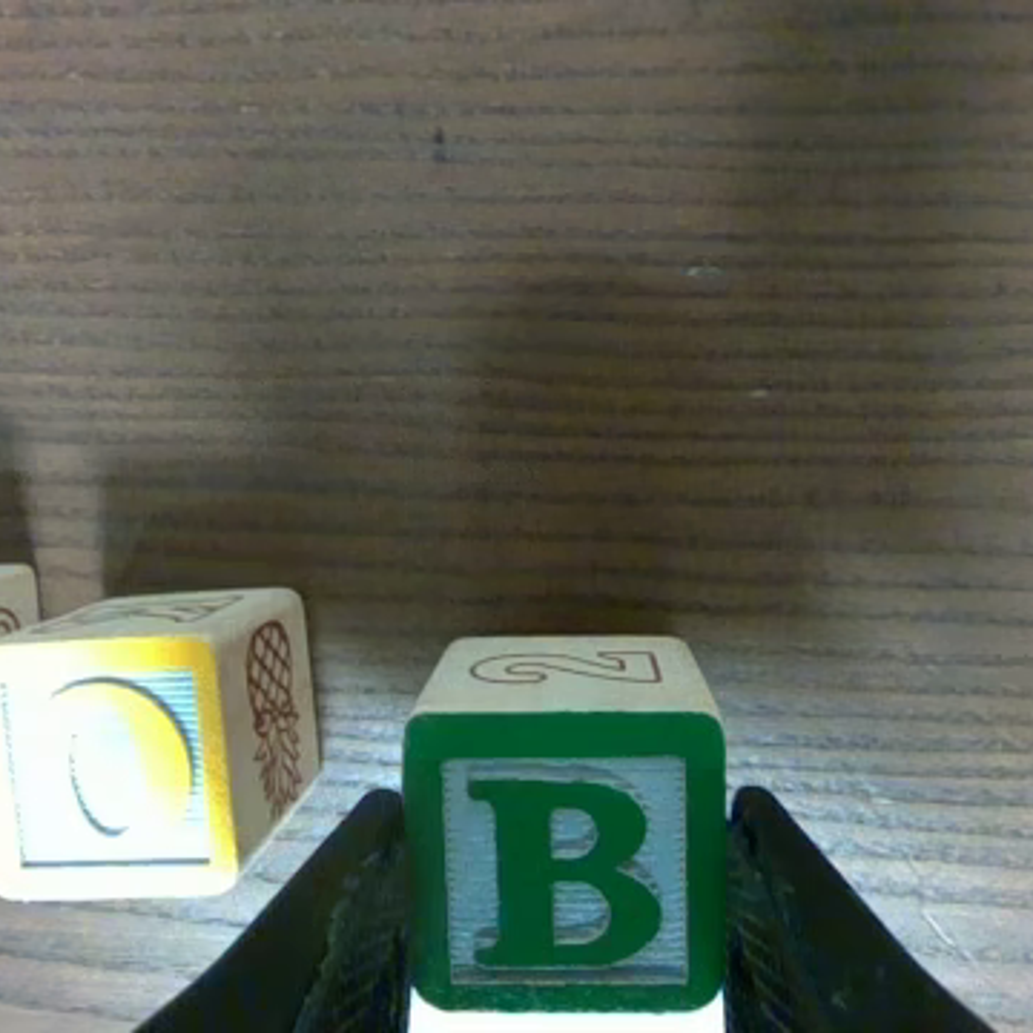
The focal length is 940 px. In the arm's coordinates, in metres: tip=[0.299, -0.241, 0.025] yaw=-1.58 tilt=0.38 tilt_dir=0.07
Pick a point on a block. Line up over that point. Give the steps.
Block: pixel (563, 756)
Where the gripper would land: (541, 847)
Offset right in the image: about 0.002 m
Offset up in the image: about 0.013 m
Image right, in the arm's axes = (cos(yaw), sin(yaw)) = (cos(-1.58), sin(-1.58)) = (-0.009, -1.000)
Image up, in the arm's axes = (-sin(yaw), cos(yaw)) = (1.000, -0.009)
Move = offset right * image right + offset up * image up = 0.002 * (-0.009, -1.000) + 0.013 * (1.000, -0.009) = (0.013, -0.002) m
Target = tip + move = (0.299, -0.241) + (0.013, -0.002) = (0.312, -0.243) m
Length of the move = sqrt(0.013^2 + (-0.002)^2) = 0.013 m
Lined up already (within 0.02 m)? 0.013 < 0.02, so yes
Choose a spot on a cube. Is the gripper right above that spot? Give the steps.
Cube: pixel (144, 727)
Where the gripper would land: (541, 847)
Offset right in the image: about -0.044 m
Offset up in the image: about 0.010 m
Image right, in the arm's axes = (cos(yaw), sin(yaw)) = (cos(-1.58), sin(-1.58)) = (-0.009, -1.000)
Image up, in the arm's axes = (-sin(yaw), cos(yaw)) = (1.000, -0.009)
Move = offset right * image right + offset up * image up = -0.044 * (-0.009, -1.000) + 0.010 * (1.000, -0.009) = (0.010, 0.044) m
Target = tip + move = (0.299, -0.241) + (0.010, 0.044) = (0.309, -0.197) m
Length of the move = sqrt(0.010^2 + 0.044^2) = 0.045 m
Lined up (within 0.02 m)? 0.045 >= 0.02, so no
